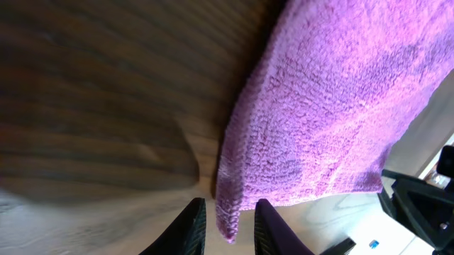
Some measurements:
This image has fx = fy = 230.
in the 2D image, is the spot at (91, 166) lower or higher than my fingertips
higher
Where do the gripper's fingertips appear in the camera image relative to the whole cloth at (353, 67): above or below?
below
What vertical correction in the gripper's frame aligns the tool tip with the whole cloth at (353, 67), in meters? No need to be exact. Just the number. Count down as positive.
-0.05
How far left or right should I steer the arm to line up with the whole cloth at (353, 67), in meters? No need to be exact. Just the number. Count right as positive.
0.07
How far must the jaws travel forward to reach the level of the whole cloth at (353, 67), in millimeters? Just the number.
62
